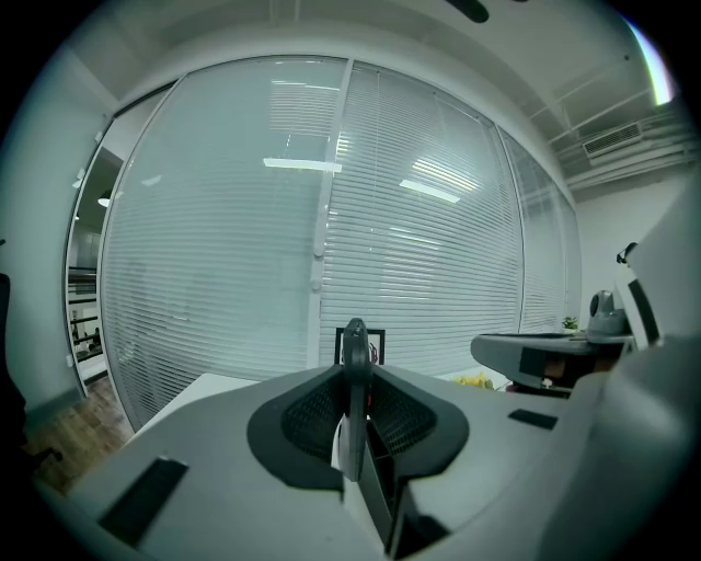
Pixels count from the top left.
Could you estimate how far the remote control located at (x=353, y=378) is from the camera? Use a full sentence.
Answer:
Relative to the camera, the remote control located at (x=353, y=378) sits at a depth of 85 millimeters.
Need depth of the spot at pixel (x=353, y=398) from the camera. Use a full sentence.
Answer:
Measured from the camera, the spot at pixel (x=353, y=398) is 83 millimeters away.
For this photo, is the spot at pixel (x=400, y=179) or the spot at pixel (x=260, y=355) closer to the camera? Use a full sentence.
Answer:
Of the two, the spot at pixel (x=400, y=179) and the spot at pixel (x=260, y=355), the one nearest the camera is the spot at pixel (x=260, y=355).
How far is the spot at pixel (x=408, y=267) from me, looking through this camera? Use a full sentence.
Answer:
Along the camera's viewing axis, the spot at pixel (x=408, y=267) is 554 millimeters out.
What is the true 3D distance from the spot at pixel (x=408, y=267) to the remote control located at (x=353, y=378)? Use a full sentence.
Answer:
The straight-line distance between the spot at pixel (x=408, y=267) and the remote control located at (x=353, y=378) is 517 millimeters.
